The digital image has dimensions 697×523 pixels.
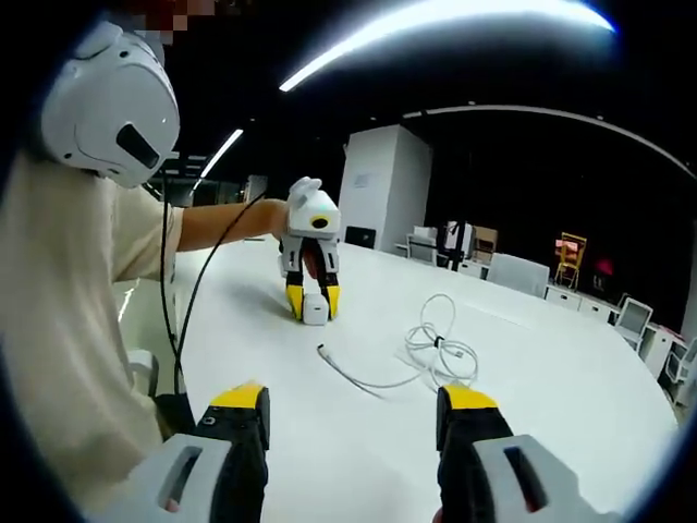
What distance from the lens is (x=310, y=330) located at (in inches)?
11.70

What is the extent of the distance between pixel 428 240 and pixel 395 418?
8.675 feet

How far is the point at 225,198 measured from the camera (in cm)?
469.8

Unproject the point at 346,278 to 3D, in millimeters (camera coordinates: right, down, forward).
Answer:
(-14, 4, 627)

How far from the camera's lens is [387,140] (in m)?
2.858

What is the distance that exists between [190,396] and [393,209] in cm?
322.8

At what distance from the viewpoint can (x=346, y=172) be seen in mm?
3386

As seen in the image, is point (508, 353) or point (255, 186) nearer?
point (508, 353)

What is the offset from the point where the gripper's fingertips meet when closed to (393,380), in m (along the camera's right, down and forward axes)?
(0.031, 0.050, 0.086)

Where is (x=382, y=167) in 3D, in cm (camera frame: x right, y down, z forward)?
(43.0, -153.9, 296.2)

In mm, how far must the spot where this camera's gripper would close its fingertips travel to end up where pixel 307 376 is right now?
99

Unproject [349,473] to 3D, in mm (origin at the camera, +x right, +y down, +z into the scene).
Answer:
(-2, 122, 104)

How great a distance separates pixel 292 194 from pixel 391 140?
3158 millimetres

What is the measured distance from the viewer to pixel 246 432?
63mm

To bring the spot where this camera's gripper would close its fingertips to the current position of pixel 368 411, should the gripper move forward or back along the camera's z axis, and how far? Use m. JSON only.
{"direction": "forward", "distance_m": 0.039}

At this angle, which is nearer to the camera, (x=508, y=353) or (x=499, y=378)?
(x=499, y=378)

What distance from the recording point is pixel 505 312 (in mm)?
515

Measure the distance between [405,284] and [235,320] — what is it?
490 mm

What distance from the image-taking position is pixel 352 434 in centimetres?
14.0

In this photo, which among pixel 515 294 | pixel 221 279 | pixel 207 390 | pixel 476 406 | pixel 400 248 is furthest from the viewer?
pixel 400 248

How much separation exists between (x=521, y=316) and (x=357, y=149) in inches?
135.61

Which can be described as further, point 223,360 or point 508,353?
point 508,353

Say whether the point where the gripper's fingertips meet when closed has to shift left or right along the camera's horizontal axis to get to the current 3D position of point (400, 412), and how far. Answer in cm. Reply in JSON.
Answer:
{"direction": "right", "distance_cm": 2.9}

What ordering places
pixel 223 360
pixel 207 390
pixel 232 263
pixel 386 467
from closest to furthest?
pixel 386 467
pixel 207 390
pixel 223 360
pixel 232 263

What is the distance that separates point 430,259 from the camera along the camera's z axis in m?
2.637

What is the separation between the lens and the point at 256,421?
72mm

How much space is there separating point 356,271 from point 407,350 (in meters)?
0.477
